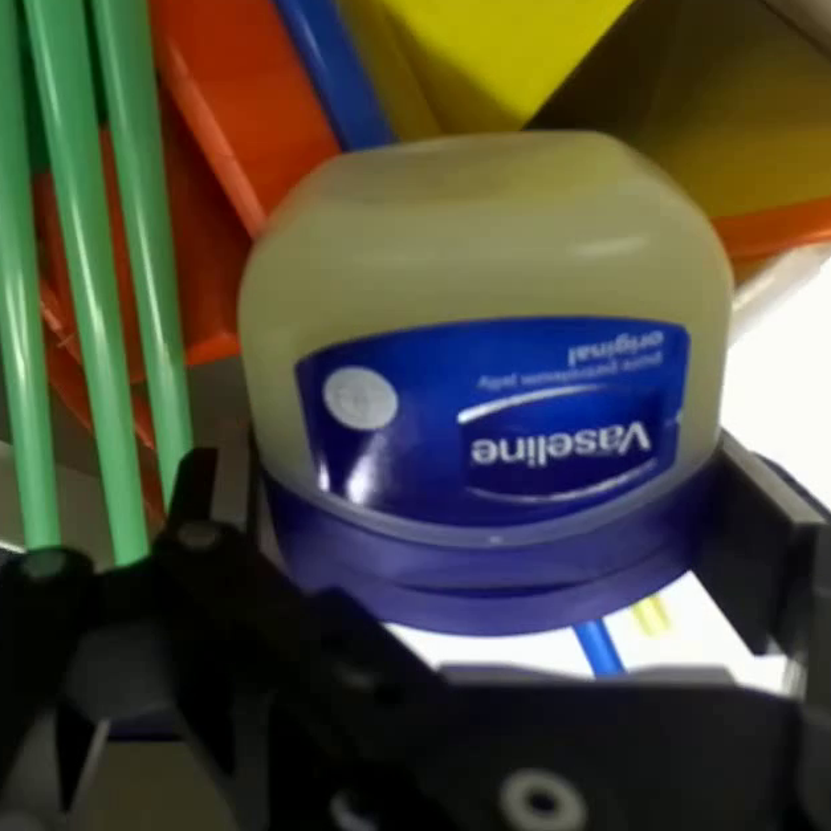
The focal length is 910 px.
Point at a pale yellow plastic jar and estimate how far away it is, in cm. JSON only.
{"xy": [484, 263], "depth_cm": 12.0}
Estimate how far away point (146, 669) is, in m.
0.112
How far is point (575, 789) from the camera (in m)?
0.071
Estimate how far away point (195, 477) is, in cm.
14.0
